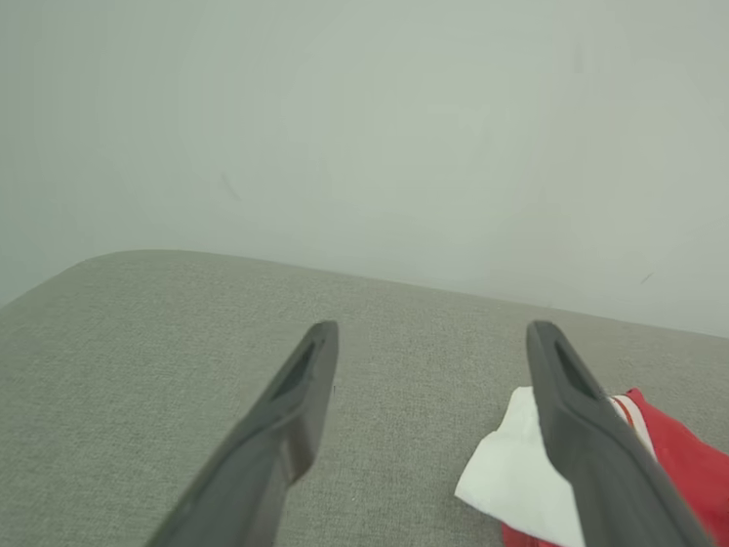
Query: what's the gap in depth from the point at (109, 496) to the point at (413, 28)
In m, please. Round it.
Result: 0.29
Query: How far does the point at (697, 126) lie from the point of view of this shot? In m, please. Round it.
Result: 0.51
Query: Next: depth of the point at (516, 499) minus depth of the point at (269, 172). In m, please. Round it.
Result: -0.41
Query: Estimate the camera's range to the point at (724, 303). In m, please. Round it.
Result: 0.60
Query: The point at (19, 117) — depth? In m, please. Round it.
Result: 0.62
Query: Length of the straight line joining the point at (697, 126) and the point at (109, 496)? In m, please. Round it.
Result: 0.64
